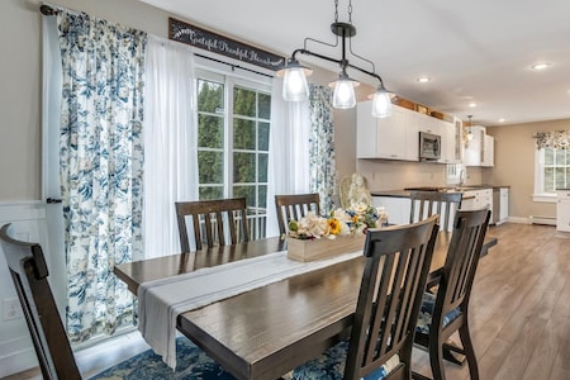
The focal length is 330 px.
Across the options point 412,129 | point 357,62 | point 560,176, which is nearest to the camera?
point 357,62

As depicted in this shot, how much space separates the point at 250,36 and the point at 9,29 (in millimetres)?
1692

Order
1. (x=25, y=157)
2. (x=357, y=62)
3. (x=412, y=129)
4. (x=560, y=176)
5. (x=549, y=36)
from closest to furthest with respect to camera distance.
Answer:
1. (x=25, y=157)
2. (x=549, y=36)
3. (x=357, y=62)
4. (x=412, y=129)
5. (x=560, y=176)

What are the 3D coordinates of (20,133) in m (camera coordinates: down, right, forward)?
(-0.35, -1.58, 2.16)

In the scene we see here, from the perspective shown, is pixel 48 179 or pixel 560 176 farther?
pixel 560 176

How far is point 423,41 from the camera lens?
2.93 m

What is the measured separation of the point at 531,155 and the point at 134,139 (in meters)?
8.43

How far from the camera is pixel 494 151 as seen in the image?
25.3 ft

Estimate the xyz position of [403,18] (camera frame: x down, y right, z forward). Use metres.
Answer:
(-1.42, 0.99, 2.52)

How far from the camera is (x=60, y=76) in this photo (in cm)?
221

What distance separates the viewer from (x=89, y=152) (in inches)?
89.2

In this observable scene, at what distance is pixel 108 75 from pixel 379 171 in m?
3.60

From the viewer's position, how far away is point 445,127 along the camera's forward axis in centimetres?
556

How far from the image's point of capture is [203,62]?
2.89 metres

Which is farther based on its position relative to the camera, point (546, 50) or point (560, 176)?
point (560, 176)

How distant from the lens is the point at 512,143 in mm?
7448

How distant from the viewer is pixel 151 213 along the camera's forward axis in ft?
8.57

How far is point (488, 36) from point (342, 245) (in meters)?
2.43

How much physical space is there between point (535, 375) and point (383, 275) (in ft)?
5.45

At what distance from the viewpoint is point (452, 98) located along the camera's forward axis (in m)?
5.00

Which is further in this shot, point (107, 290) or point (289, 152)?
point (289, 152)

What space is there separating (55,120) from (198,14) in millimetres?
1319

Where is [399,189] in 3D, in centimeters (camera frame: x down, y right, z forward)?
(-2, 192, 520)
